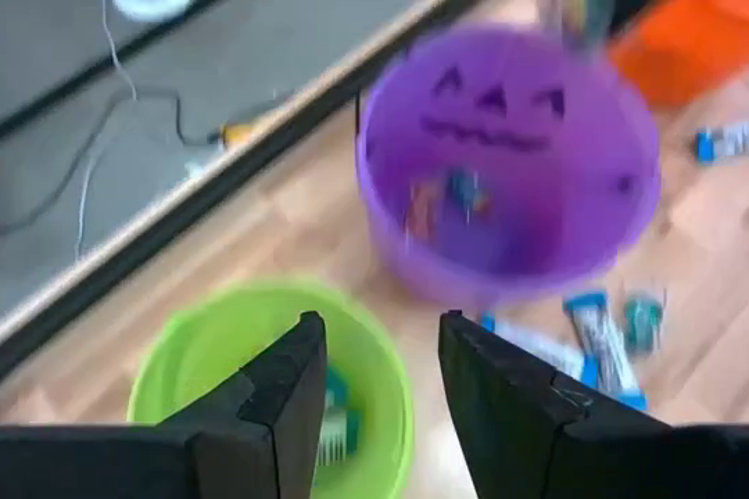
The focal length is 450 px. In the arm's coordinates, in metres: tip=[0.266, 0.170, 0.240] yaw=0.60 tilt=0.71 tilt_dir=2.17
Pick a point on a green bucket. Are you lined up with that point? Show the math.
Green bucket: at (215, 337)
Spot straight below the gripper: (359, 388)
Gap right in the picture ≈ -0.090 m
Gap up in the picture ≈ 0.029 m
Picture right, in the arm's axes = (cos(yaw), sin(yaw)) = (cos(0.60), sin(0.60)) = (0.825, 0.565)
Picture up, in the arm's axes = (-sin(yaw), cos(yaw)) = (-0.565, 0.825)
Move = gap right * picture right + gap up * picture up = -0.090 * (0.825, 0.565) + 0.029 * (-0.565, 0.825) = (-0.091, -0.027) m
Target = tip + move = (0.266, 0.170) + (-0.091, -0.027) = (0.175, 0.143) m
Length of the move = sqrt((-0.091)^2 + (-0.027)^2) = 0.095 m
Lined up (within 0.02 m)? 0.095 >= 0.02, so no
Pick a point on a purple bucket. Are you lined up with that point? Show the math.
Purple bucket: at (493, 104)
Spot straight below the gripper: (359, 388)
Gap right in the picture ≈ 0.104 m
Gap up in the picture ≈ 0.209 m
Picture right, in the arm's axes = (cos(yaw), sin(yaw)) = (cos(0.60), sin(0.60)) = (0.825, 0.565)
Picture up, in the arm's axes = (-sin(yaw), cos(yaw)) = (-0.565, 0.825)
Move = gap right * picture right + gap up * picture up = 0.104 * (0.825, 0.565) + 0.209 * (-0.565, 0.825) = (-0.032, 0.231) m
Target = tip + move = (0.266, 0.170) + (-0.032, 0.231) = (0.234, 0.401) m
Length of the move = sqrt((-0.032)^2 + 0.231^2) = 0.233 m
Lined up (within 0.02 m)? 0.233 >= 0.02, so no
